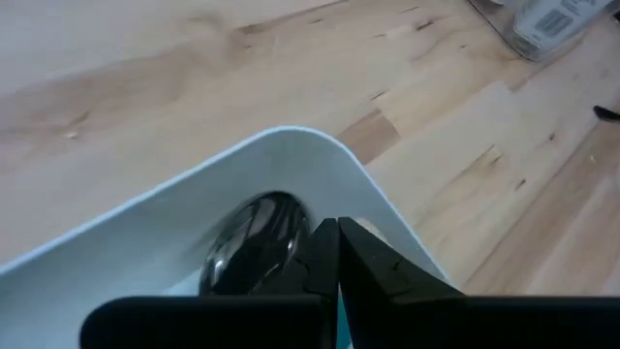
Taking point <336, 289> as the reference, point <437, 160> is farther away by 17 cm.
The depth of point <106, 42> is 19 cm.
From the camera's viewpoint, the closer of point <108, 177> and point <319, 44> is point <108, 177>.
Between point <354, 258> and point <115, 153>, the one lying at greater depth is point <115, 153>.
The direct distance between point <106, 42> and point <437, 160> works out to 23 cm.
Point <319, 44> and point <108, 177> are 17 cm apart.
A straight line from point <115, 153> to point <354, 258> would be 15 cm long.
